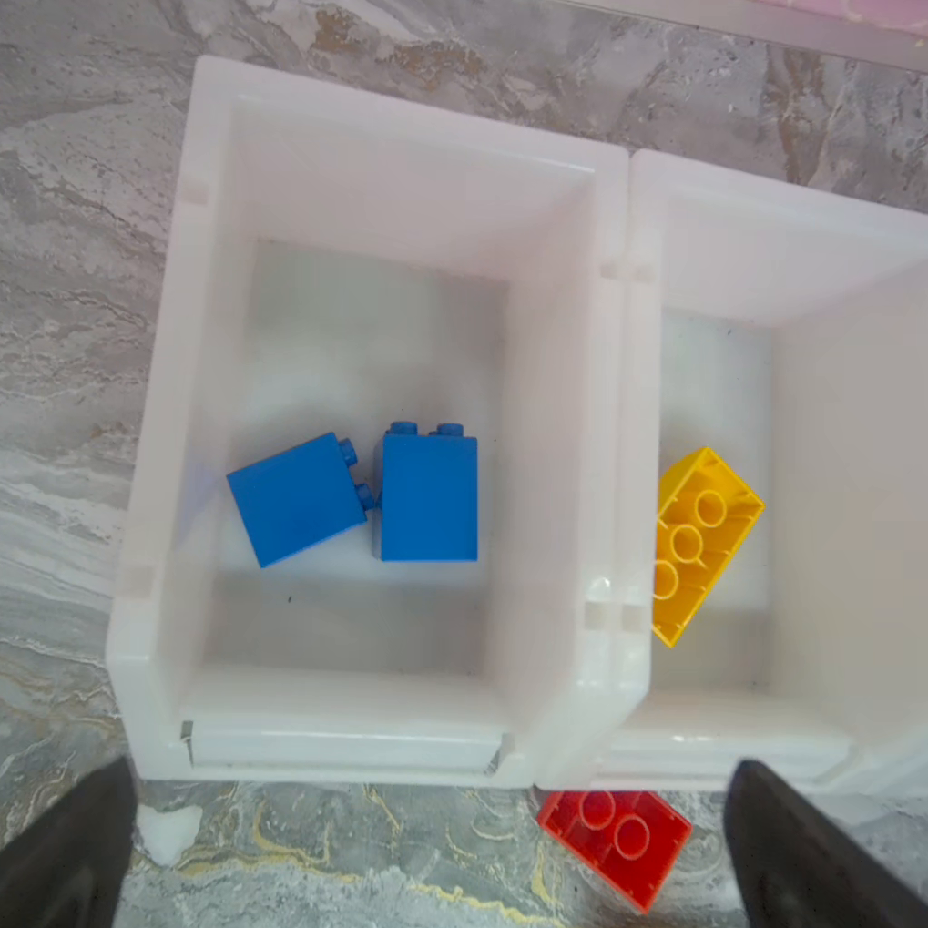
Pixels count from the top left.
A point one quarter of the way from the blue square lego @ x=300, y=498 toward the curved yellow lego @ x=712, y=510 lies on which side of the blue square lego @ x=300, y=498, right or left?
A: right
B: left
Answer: A
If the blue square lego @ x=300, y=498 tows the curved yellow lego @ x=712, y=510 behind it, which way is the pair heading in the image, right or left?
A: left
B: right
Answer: A
